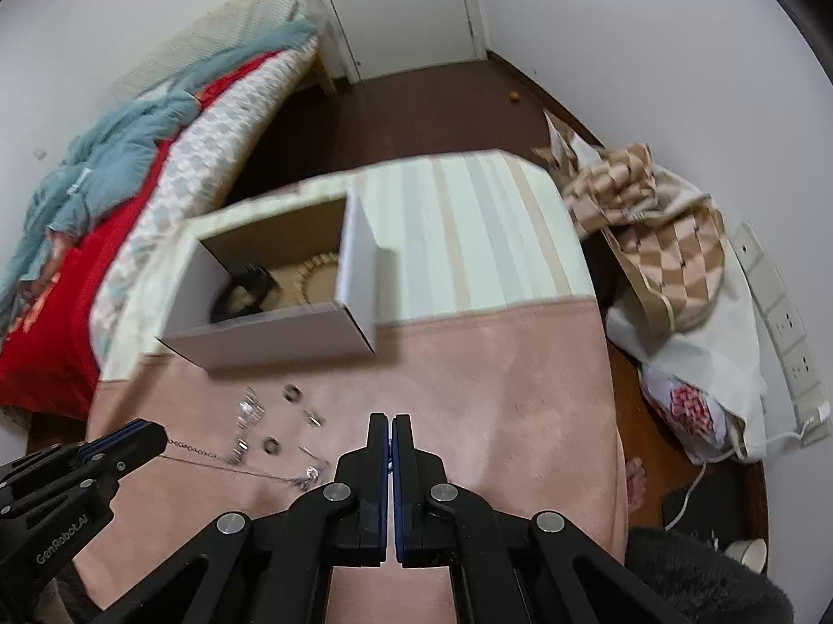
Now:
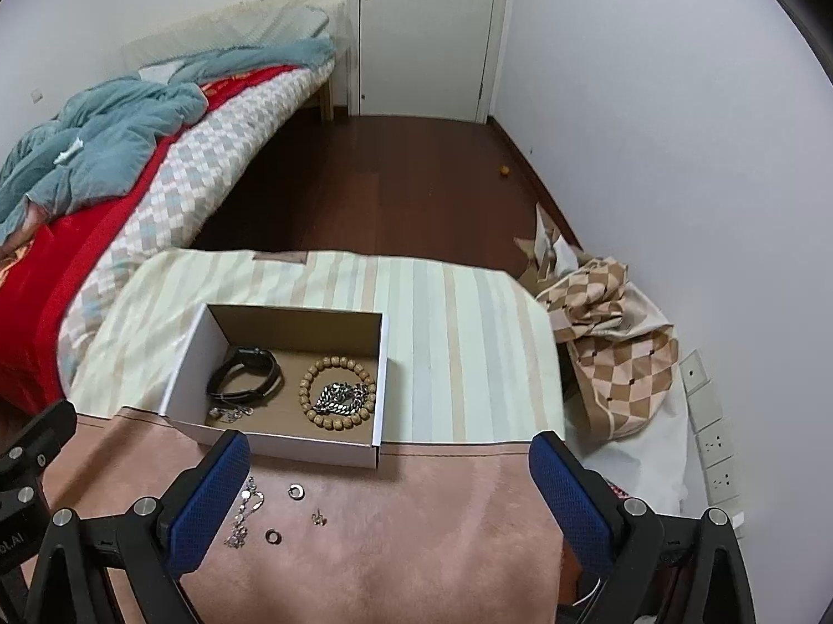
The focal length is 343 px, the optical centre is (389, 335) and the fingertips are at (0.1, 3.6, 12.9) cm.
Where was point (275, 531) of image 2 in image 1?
[272, 439]
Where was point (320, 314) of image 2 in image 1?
[296, 214]
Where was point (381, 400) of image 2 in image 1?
[348, 263]
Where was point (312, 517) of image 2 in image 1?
[309, 416]
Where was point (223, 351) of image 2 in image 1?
[224, 282]
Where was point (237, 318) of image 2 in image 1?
[227, 245]
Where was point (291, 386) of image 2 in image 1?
[288, 294]
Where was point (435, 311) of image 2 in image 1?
[426, 197]
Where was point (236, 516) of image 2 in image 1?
[237, 431]
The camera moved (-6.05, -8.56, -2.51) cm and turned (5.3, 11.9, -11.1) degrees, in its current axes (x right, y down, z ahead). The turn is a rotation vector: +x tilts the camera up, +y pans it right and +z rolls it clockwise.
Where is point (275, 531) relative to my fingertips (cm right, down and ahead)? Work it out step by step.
Same point in image 1: (272, 439)
Lens distortion: too large to triangulate
Depth by eye ≈ 24.2 cm
Right of the camera ≈ -9.6 cm
Down from the camera ≈ 16.4 cm
From the fingertips = (right, down, depth) − fingertips = (-9.6, 16.4, 24.2) − (0.1, 3.6, 12.9) = (-9.7, 12.8, 11.3) cm
Between the fingers? no
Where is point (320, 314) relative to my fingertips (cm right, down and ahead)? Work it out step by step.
Same point in image 1: (296, 214)
Lens distortion: too large to triangulate
Depth by eye ≈ 29.8 cm
Right of the camera = (x − centre x) × depth ÷ focal length = (320 − 389) × 29.8 ÷ 343 = -6.0 cm
Down from the camera = (y − centre y) × depth ÷ focal length = (314 − 335) × 29.8 ÷ 343 = -1.8 cm
From the fingertips = (right, down, depth) − fingertips = (-6.0, -1.8, 29.8) − (0.1, 3.6, 12.9) = (-6.1, -5.4, 16.9) cm
Between the fingers? no
